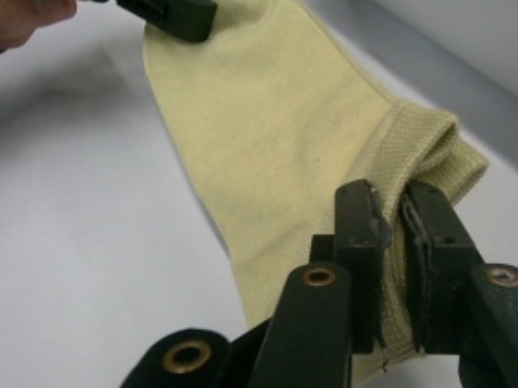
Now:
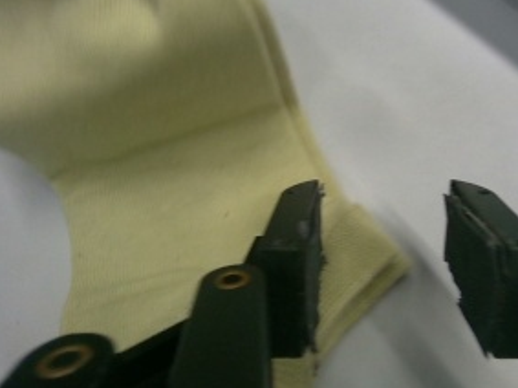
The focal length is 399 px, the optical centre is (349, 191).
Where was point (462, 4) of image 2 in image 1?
[465, 105]
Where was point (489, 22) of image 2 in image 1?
[492, 122]
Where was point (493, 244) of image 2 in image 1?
on the gripper
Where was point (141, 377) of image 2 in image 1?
on the gripper
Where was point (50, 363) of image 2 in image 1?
on the gripper
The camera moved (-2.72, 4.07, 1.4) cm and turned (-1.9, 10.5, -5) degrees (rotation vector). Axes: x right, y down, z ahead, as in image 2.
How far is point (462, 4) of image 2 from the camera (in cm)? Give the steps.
In image 1: (465, 105)
Lens distortion: small
Corrected for the turn = (465, 105) rotated by (1.9, -10.5, 5) degrees = (397, 102)
Disparity in y = 102 − 4 = 98 px
Pixels from centre = 102 − 191 = -89 px
Depth = (focal length × move down − pixels from centre × move ahead) / disparity = (399 × 4.07 − (-89) × 1.4) / 98 = (1623.93 − (-124.6)) / 98 = 1748.53 / 98 = 17.8 cm
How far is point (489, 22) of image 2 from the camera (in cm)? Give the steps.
In image 1: (492, 122)
Lens distortion: small
Corrected for the turn = (492, 122) rotated by (1.9, -10.5, 5) degrees = (420, 121)
Disparity in y = 121 − 22 = 99 px
Pixels from centre = 121 − 191 = -70 px
Depth = (focal length × move down − pixels from centre × move ahead) / disparity = (399 × 4.07 − (-70) × 1.4) / 99 = (1623.93 − (-98)) / 99 = 1721.93 / 99 = 17.4 cm
